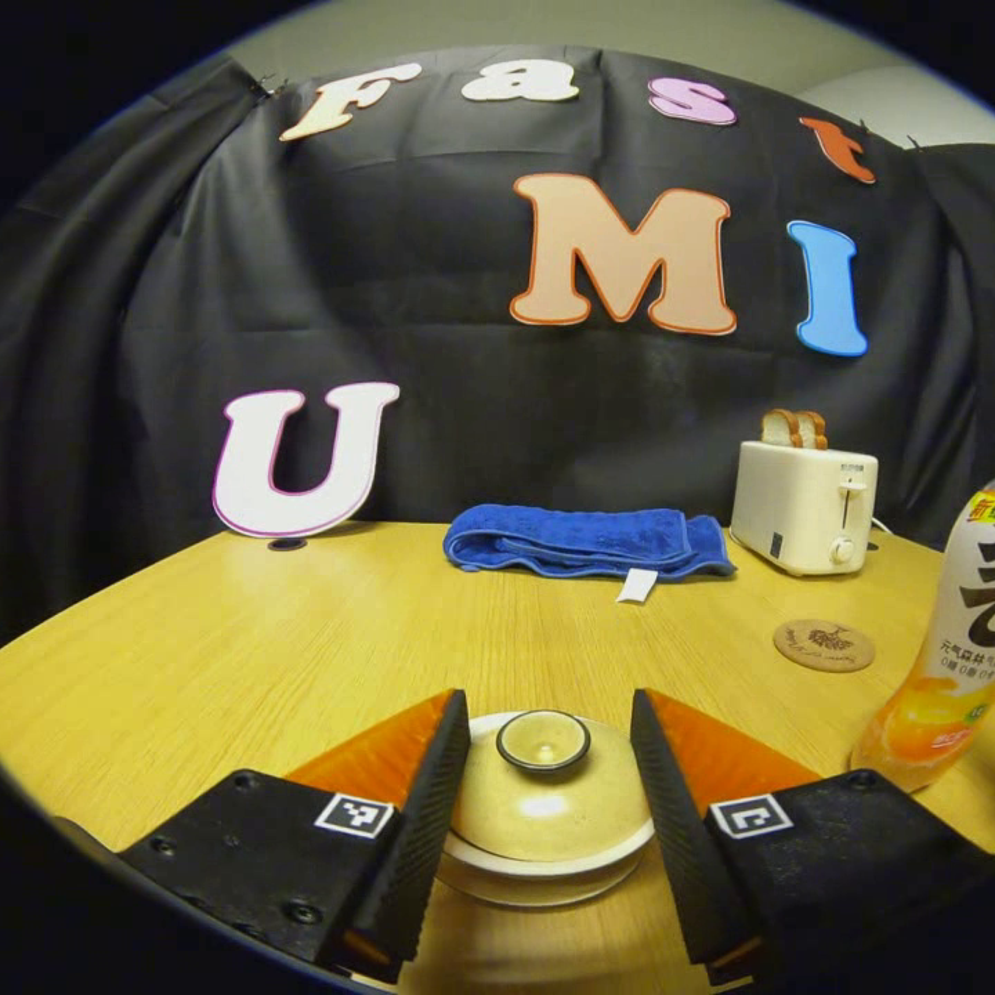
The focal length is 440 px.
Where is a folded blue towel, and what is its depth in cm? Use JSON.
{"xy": [588, 541], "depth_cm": 50.3}
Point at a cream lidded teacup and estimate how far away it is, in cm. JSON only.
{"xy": [545, 807], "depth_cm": 9.1}
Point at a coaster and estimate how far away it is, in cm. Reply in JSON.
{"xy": [824, 647], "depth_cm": 27.5}
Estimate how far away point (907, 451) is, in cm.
63.5
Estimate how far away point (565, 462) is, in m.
0.662
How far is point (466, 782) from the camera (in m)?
0.102
